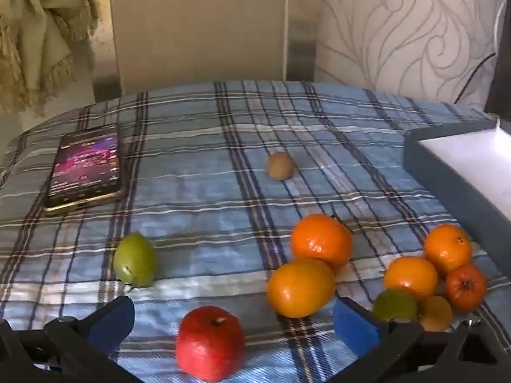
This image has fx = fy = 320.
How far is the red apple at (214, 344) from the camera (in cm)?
14.1
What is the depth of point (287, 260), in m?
0.204
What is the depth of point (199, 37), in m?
0.456
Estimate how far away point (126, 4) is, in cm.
39.9
